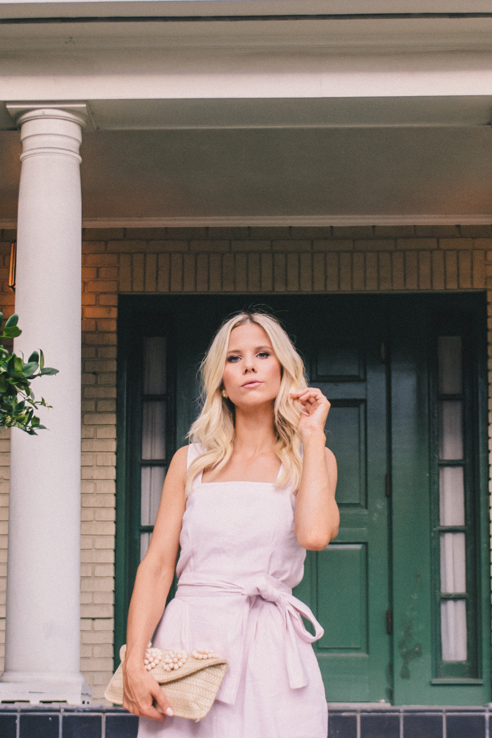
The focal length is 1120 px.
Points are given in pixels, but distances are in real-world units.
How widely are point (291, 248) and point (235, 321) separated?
4.27 m

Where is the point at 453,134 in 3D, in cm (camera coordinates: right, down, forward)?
(111, -125, 609)

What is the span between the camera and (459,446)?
23.1ft

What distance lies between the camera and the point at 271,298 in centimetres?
716

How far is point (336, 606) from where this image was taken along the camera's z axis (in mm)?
6792

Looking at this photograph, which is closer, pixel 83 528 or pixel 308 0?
pixel 308 0

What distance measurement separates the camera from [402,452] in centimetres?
697

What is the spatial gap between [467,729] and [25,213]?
124 inches

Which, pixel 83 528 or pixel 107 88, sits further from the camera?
pixel 83 528

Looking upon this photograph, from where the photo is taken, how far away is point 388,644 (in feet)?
22.2

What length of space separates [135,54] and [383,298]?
2.37 m

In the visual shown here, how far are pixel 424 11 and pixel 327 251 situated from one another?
2053mm

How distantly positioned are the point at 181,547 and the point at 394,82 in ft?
11.1

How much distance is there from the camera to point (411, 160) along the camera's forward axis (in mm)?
6430

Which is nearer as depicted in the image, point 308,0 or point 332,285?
point 308,0

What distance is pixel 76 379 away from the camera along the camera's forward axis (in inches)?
215

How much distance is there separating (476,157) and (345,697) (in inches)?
128

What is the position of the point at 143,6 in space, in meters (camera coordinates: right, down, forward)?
(-0.48, -1.69, 5.35)

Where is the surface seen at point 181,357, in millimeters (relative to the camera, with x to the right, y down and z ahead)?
(-412, -71, 7202)

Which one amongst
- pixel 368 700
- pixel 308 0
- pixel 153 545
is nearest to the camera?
pixel 153 545

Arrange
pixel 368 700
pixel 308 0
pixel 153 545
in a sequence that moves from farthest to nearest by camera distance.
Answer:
pixel 368 700 → pixel 308 0 → pixel 153 545

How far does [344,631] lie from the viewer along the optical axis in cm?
676

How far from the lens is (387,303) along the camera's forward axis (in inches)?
281
